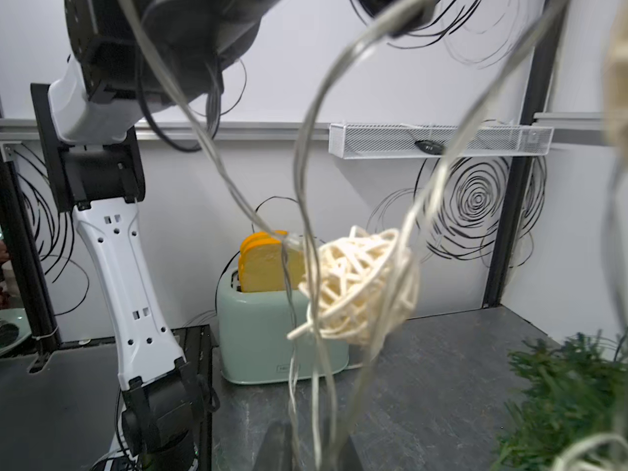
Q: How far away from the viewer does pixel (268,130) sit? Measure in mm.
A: About 614 mm from the camera.
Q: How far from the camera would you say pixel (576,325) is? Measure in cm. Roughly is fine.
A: 72 cm.
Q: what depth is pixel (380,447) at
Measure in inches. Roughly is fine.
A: I'd say 18 in.
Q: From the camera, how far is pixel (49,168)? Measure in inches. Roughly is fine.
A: About 13 in.
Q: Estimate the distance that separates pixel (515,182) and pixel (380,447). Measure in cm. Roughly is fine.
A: Approximately 65 cm.
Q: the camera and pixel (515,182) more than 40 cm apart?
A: Yep.
